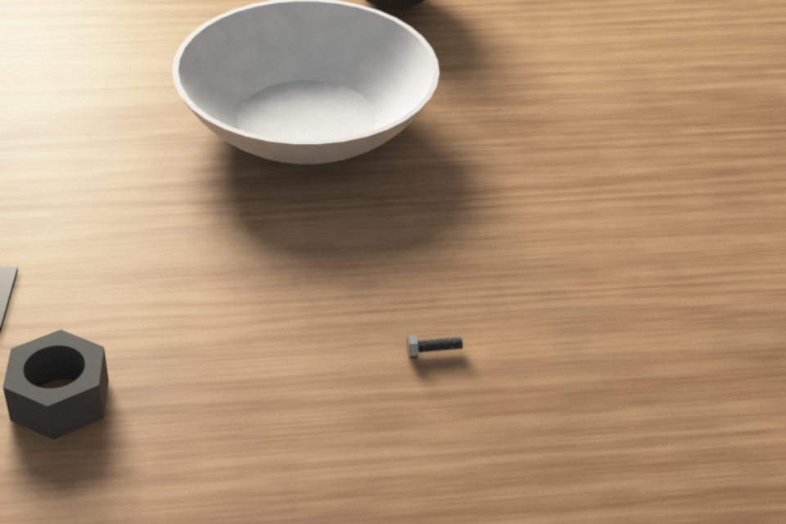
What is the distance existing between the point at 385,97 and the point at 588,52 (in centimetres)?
13.8

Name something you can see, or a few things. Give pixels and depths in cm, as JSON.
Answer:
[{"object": "bolt", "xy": [431, 345], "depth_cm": 59.5}, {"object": "nut", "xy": [51, 366], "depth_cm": 57.3}]

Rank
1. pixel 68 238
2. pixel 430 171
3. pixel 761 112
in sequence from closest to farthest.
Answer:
pixel 68 238 < pixel 430 171 < pixel 761 112

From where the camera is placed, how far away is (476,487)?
54.3 cm

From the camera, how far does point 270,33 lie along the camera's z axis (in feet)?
2.472

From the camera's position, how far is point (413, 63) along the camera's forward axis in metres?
0.729

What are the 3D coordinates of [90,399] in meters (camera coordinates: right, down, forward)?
(-0.124, 0.056, 0.552)

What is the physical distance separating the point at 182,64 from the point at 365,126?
102mm

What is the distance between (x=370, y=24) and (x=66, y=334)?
10.72 inches

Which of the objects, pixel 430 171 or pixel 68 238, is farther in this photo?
pixel 430 171

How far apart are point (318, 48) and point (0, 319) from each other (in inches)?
9.89

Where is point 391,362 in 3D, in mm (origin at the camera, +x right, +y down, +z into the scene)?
(-1, 44, 595)

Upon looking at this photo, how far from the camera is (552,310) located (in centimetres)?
62.4

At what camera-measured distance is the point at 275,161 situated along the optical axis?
0.703 metres

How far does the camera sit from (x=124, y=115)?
0.729 meters

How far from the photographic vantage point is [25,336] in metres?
0.598

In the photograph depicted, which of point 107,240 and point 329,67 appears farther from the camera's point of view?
point 329,67

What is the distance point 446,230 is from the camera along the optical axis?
665mm
